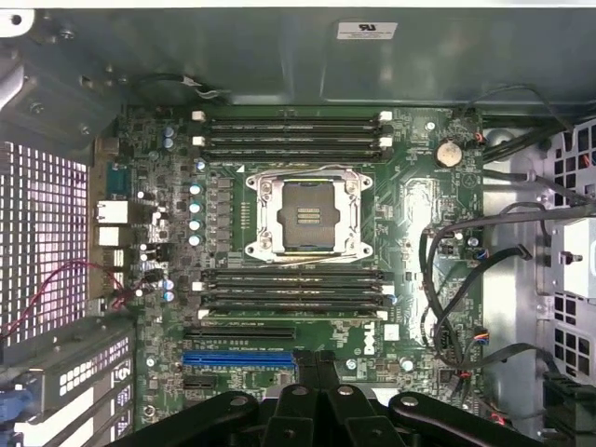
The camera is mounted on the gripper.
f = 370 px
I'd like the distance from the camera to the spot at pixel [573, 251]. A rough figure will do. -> approximately 22 centimetres
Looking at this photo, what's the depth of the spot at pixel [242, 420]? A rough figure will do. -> approximately 10 centimetres
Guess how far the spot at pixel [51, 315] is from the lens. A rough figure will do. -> approximately 23 centimetres
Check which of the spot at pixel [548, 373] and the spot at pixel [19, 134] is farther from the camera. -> the spot at pixel [548, 373]
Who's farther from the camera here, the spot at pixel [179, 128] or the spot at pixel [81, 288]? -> the spot at pixel [179, 128]
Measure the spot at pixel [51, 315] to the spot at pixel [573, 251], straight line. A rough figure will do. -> approximately 33 centimetres
